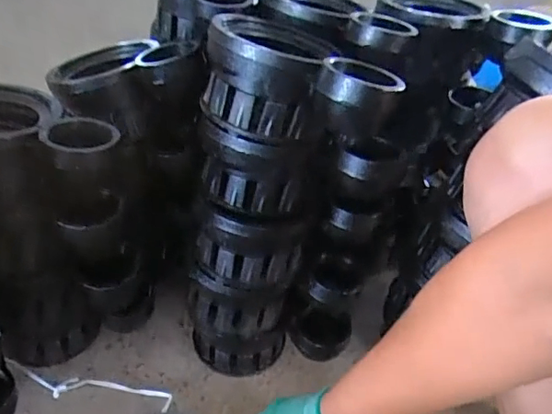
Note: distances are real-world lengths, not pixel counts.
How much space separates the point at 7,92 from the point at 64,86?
0.202ft

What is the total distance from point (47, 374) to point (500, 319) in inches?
23.34

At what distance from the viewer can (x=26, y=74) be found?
1405mm

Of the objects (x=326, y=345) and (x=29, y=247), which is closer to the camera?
(x=29, y=247)

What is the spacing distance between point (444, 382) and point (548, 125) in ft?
0.686

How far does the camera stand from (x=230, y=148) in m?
0.530

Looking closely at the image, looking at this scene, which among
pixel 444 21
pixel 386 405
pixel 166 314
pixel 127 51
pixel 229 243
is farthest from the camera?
pixel 166 314

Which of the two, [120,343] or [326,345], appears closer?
[326,345]

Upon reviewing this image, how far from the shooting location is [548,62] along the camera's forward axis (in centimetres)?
49.9

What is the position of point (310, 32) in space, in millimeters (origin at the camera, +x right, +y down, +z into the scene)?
(38, -196, 584)

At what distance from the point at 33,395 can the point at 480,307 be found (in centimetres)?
58.2

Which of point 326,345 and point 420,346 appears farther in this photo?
point 326,345

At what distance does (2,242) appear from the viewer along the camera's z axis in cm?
56.5

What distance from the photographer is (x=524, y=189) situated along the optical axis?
39.6 cm

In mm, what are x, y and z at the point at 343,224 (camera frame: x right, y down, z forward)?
(79, 21, 607)

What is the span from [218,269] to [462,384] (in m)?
0.311

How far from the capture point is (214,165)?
0.567m

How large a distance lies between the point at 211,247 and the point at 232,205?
2.38 inches

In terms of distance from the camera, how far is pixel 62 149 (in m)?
0.471

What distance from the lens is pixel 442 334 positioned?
37.1cm

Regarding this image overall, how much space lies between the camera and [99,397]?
676 millimetres

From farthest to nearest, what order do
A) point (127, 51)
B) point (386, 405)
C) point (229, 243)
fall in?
1. point (127, 51)
2. point (229, 243)
3. point (386, 405)

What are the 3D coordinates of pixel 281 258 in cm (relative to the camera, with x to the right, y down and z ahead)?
(0.7, 5.9, 60.0)
